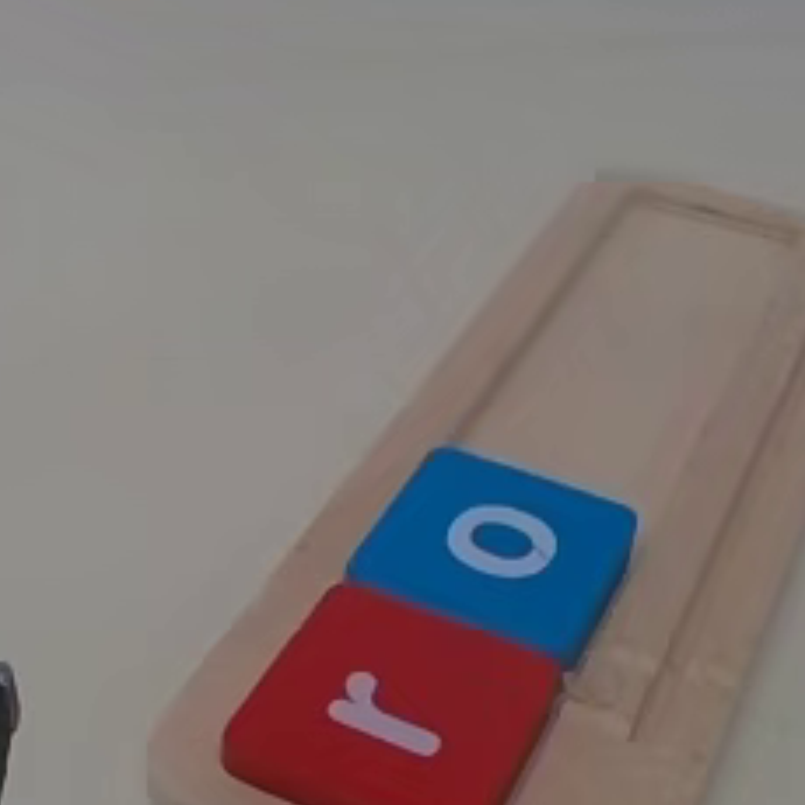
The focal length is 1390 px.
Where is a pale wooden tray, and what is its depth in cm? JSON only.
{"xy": [670, 355], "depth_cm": 23.2}
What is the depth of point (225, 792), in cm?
16.1
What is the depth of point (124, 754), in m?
0.172
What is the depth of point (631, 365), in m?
0.229
